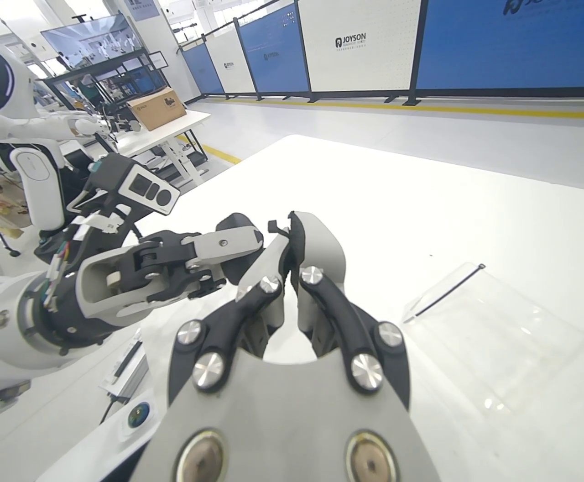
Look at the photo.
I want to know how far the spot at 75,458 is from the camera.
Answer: 450 mm.
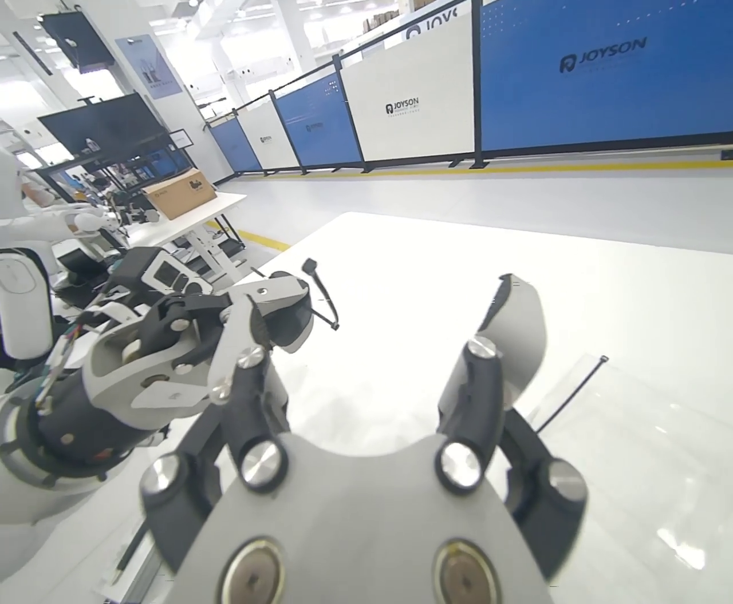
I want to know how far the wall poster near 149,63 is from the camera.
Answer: 3112 mm.
